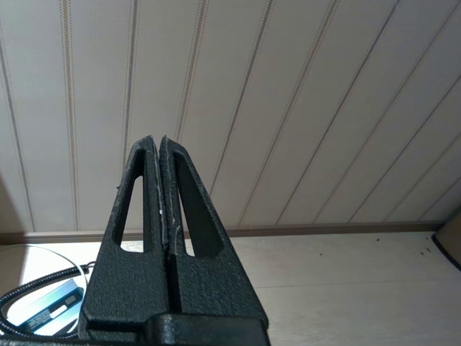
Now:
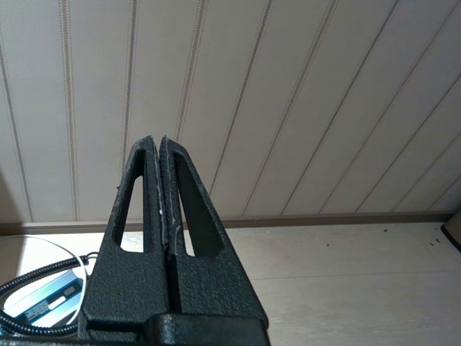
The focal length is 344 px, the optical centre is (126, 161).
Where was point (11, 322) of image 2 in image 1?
[14, 331]
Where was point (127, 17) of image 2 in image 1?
[126, 40]
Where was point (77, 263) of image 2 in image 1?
[78, 272]
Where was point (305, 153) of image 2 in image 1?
[299, 166]
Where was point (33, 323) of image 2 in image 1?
[35, 331]
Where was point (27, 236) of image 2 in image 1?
[30, 246]
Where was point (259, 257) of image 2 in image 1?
[254, 266]
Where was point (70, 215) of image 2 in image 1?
[71, 224]
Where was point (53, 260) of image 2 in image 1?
[55, 269]
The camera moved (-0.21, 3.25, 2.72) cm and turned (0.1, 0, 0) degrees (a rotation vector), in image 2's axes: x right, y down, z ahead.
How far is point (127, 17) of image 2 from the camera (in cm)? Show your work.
Same point in image 1: (126, 40)
Lens distortion: small
Without the rotation = (126, 40) rotated by (-0.1, 0, 0) degrees = (126, 41)
Disparity in y = 41 - 17 = 24 px
Pixels from centre = 41 - 161 = -120 px
Depth = (focal length · move down - pixels from centre · move ahead) / disparity = (344 · 3.25 - (-120) · 2.72) / 24 = (1118 - (-326.4)) / 24 = 1444.4 / 24 = 60.2 cm
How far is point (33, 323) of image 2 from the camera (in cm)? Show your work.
Same point in image 1: (35, 331)
Lens distortion: small
Without the rotation = (35, 331) rotated by (-0.1, 0, 0) degrees = (35, 332)
Disparity in y = 332 - 323 = 9 px, too small to triangulate
Depth by eye ≈ 74.3 cm
